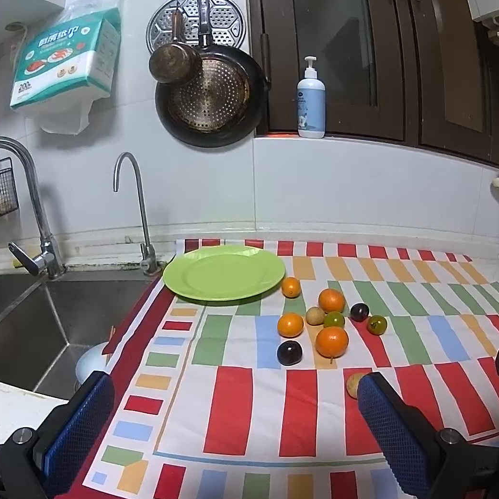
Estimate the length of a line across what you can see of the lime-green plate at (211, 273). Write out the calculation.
Actual span ≈ 21.7 cm
Edges: (163, 273), (284, 273)
Apparent span = 284 - 163 = 121 px
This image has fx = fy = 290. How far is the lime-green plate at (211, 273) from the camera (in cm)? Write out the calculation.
Depth = focal length * actual span / apparent span = 290 * 21.7 / 121 = 52.0 cm
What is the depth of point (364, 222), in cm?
61.3
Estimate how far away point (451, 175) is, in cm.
52.3
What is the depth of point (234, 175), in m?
0.59
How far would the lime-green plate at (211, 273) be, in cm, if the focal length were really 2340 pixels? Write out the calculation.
Depth = focal length * actual span / apparent span = 2340 * 21.7 / 121 = 419.7 cm
